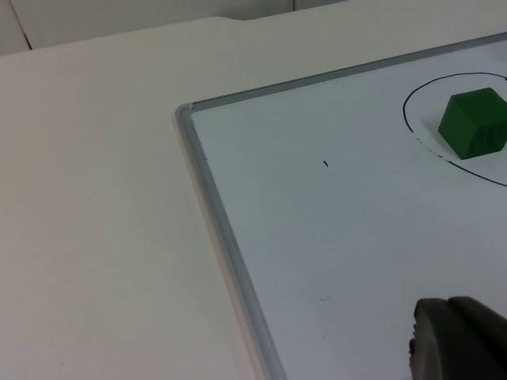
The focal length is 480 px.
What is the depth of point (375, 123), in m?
0.56
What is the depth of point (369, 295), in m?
0.42
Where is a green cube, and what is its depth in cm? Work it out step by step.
Position in the image: (472, 127)
Edges: (467, 92), (480, 154)
Size in the image = √((480 − 467)² + (154 − 92)²) = 63 px
Physical size ≈ 6.7 cm
Distance = focal length × physical size ÷ size in the image = 480 × 6.7 ÷ 63 = 51.0 cm
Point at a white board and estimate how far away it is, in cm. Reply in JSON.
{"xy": [356, 225], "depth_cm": 46.6}
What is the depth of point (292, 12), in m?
0.74
